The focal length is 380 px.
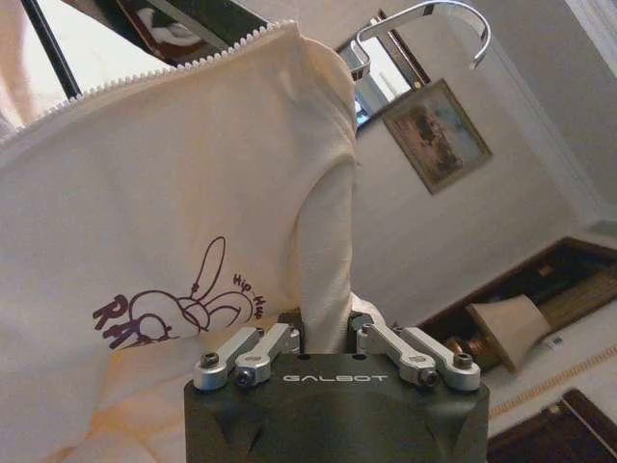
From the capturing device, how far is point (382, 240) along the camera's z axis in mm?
3583

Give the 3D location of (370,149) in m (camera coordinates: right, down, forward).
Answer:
(0.613, -0.783, 3.474)

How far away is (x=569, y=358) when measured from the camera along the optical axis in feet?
6.717

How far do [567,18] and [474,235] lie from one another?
5.791 ft

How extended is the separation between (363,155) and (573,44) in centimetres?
164.9

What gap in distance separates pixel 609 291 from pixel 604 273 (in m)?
0.227

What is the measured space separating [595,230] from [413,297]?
5.260 feet

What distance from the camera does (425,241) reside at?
11.577ft

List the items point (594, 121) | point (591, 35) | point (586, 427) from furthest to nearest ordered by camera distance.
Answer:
1. point (594, 121)
2. point (591, 35)
3. point (586, 427)

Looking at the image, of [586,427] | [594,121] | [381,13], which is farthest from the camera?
[381,13]

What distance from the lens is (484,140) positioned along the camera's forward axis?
3328 millimetres

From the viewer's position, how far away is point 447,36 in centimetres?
324.9

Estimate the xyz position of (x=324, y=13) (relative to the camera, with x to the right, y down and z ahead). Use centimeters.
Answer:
(18.2, -197.2, 335.5)

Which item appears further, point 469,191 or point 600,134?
point 469,191

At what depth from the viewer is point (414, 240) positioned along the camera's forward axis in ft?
11.620

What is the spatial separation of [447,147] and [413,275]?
1.220 m

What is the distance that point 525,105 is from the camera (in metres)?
3.241

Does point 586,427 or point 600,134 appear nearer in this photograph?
point 586,427

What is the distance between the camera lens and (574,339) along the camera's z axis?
2.153 meters

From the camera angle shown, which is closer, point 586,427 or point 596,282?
point 586,427

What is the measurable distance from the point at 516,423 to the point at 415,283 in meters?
1.864

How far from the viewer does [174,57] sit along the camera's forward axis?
2828 millimetres

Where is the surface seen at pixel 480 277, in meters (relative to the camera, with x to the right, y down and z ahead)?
(1.646, 0.404, 3.505)
